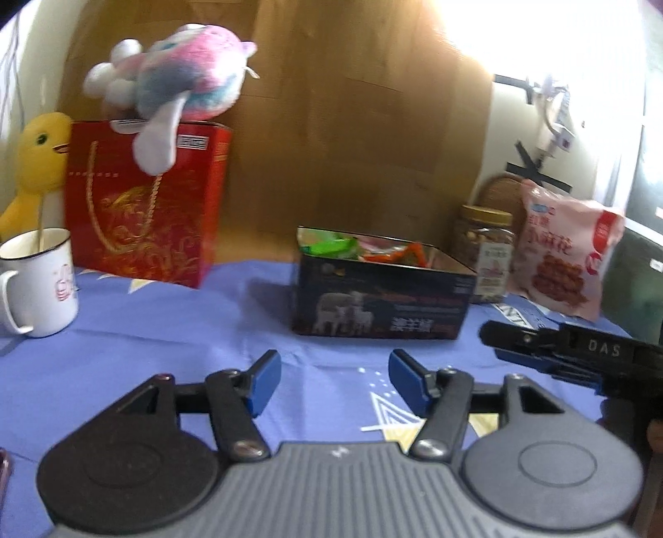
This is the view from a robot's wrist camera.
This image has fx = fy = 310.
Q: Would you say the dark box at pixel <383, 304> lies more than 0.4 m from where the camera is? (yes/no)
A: No.
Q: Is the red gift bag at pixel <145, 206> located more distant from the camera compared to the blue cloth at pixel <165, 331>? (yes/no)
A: Yes.
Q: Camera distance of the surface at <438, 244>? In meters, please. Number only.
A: 0.539
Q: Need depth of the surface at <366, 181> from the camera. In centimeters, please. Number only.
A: 46.2
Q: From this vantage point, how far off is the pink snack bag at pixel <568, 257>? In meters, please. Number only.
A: 0.450
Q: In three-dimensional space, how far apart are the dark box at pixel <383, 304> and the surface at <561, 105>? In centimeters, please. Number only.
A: 55.1
